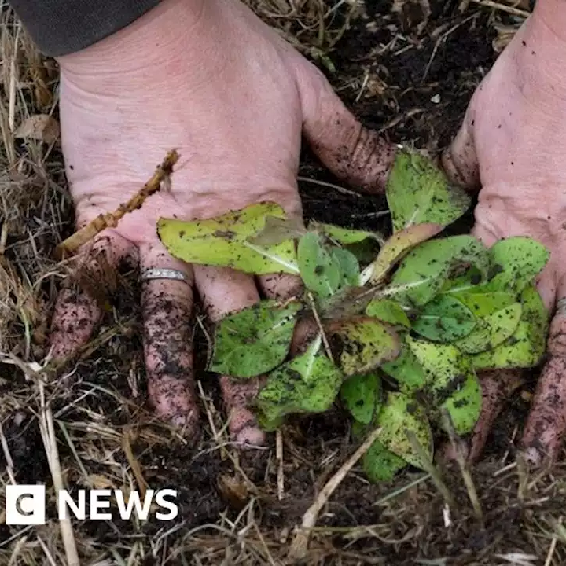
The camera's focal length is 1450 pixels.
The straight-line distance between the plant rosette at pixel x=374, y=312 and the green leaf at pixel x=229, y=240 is 6cm.
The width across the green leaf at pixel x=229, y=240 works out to 2cm.
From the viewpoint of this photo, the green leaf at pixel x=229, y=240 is 55cm away.
